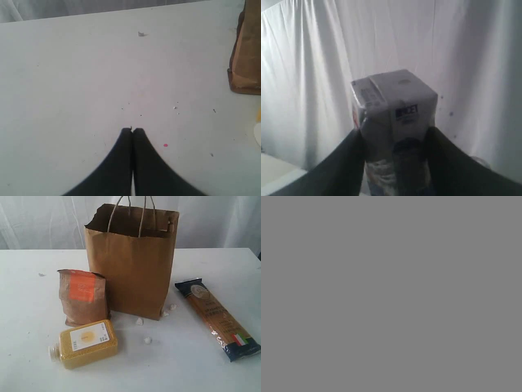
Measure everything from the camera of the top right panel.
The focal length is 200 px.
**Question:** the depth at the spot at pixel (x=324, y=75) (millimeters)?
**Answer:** 883 mm

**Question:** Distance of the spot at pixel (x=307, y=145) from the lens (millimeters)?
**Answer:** 1047 mm

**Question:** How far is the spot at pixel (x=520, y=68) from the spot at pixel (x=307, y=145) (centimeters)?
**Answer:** 98.9 cm

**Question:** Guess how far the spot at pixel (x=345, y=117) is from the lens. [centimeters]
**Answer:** 86.3 cm

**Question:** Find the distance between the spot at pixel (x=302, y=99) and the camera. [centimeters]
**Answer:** 102.2 cm

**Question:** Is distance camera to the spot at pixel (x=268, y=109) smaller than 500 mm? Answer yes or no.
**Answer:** No

